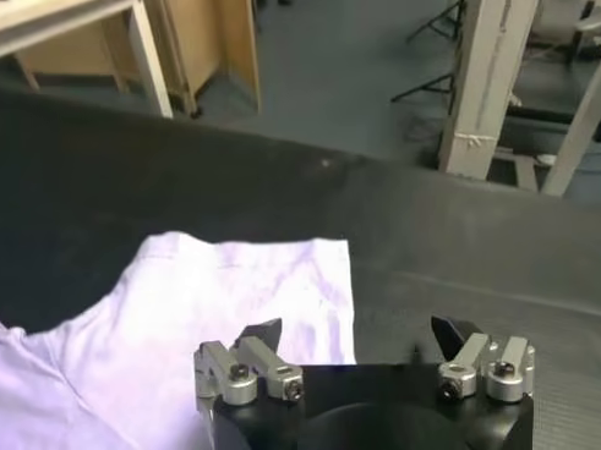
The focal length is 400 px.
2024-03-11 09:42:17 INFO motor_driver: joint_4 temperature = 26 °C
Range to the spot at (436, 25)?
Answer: 3.11 meters.
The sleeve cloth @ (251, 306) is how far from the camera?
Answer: 0.25 meters.
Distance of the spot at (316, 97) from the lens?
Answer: 2.27 meters.
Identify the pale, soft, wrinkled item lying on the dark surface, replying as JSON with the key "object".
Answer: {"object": "cloth"}
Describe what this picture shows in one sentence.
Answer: A robot gripper with two metal-jointed fingers is held over a black surface with a pale lavender garment or cloth lying on it, with wooden panels and metal stands on the floor behind.
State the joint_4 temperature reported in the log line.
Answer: The joint_4 temperature is 26 °C.
